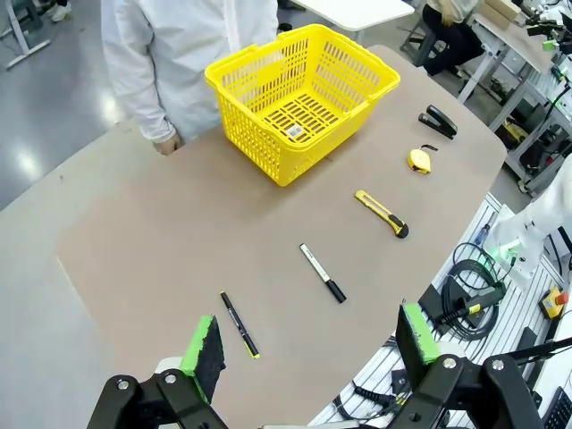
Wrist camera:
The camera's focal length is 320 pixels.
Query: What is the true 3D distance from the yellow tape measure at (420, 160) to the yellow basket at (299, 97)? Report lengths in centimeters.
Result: 35.4 cm or so.
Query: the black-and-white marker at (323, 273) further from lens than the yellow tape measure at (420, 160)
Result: no
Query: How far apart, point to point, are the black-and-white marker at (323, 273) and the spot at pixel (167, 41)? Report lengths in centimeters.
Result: Estimated: 60.0 cm.
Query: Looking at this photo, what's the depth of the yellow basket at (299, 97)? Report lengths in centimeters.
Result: Looks like 80.7 cm.
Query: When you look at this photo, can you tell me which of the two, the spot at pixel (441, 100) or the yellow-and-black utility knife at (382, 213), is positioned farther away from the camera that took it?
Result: The farther one is the spot at pixel (441, 100).
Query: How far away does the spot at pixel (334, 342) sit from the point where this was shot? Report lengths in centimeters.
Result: The camera is 57.2 cm from the spot at pixel (334, 342).
